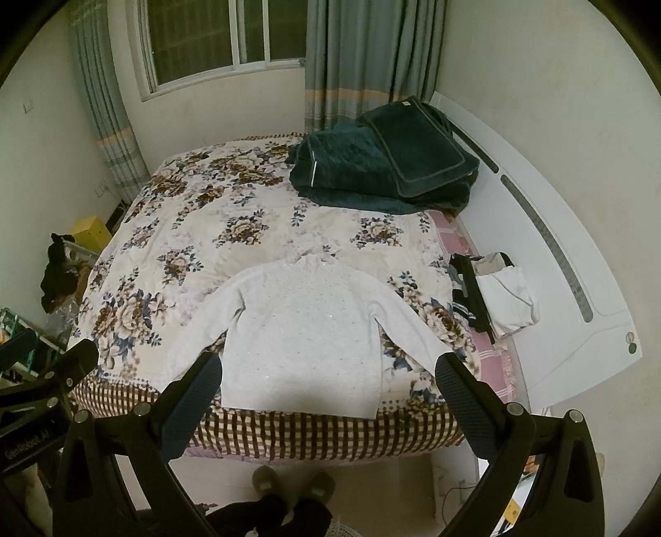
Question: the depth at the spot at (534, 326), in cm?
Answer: 67.8cm

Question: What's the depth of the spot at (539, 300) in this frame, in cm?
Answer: 67.0cm

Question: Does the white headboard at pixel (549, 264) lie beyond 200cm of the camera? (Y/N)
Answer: N

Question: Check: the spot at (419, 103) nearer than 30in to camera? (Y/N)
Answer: N

